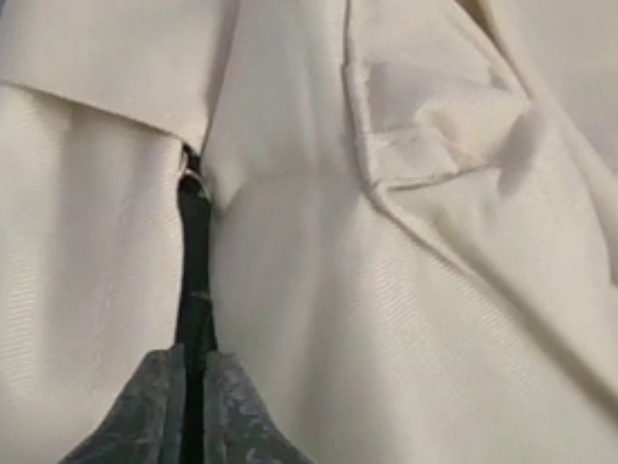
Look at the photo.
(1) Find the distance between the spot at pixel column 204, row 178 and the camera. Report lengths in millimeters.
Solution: 227
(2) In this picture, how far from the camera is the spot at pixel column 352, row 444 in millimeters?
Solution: 206
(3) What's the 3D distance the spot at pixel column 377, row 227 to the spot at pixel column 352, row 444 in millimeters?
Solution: 48
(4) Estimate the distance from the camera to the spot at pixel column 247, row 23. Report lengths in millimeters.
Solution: 236
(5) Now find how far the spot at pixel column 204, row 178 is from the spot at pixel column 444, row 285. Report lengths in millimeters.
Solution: 61
